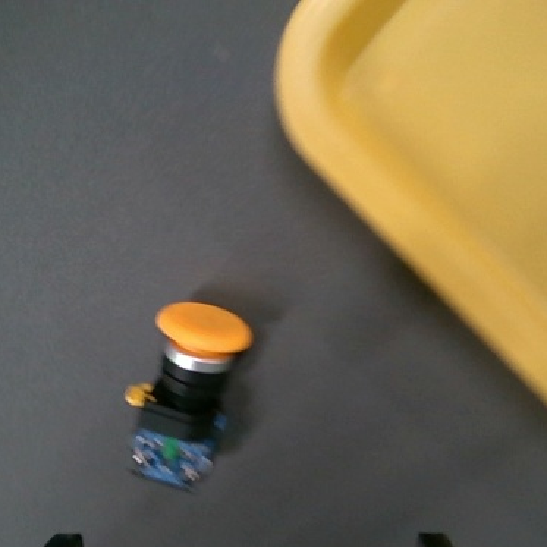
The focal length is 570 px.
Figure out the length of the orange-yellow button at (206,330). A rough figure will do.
0.04 meters
